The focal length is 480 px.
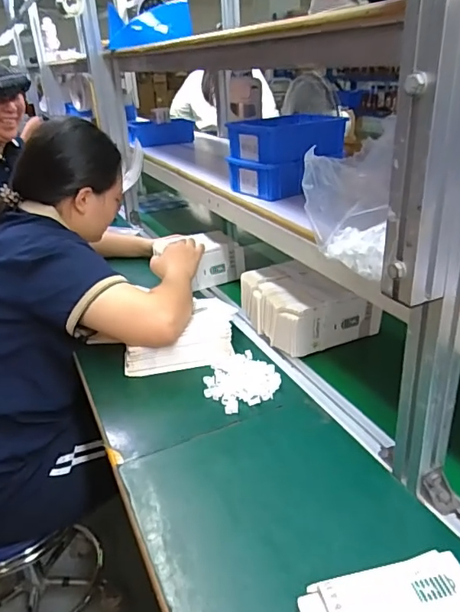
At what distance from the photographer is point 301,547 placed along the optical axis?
493 mm

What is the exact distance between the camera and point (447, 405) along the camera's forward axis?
1.689ft

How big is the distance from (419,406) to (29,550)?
0.86 m

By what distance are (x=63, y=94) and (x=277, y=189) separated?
1862 millimetres

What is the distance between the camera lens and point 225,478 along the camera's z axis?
23.14 inches

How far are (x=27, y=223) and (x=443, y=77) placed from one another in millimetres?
710

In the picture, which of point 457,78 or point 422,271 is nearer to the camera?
point 457,78

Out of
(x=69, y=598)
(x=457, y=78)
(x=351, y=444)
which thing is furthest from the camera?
(x=69, y=598)

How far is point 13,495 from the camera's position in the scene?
835mm

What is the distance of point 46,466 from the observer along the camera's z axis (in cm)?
86.9

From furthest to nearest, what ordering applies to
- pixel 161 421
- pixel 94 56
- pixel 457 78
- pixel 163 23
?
1. pixel 163 23
2. pixel 94 56
3. pixel 161 421
4. pixel 457 78

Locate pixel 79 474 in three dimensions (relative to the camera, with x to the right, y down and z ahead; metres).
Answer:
(-0.284, 0.318, 0.913)

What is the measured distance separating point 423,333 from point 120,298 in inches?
18.46

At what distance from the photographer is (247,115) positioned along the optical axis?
92.0 centimetres

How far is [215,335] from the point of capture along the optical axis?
82.4 centimetres

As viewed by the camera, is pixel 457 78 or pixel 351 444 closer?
pixel 457 78

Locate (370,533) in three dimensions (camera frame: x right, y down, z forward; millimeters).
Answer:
(144, 235, 499)

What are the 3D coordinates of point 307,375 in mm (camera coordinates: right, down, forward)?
(123, 110, 771)

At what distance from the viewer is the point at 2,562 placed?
0.97 meters

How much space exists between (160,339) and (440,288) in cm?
44.6

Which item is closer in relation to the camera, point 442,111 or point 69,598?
point 442,111

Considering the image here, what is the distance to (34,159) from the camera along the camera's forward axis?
892mm

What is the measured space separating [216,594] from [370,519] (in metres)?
0.18
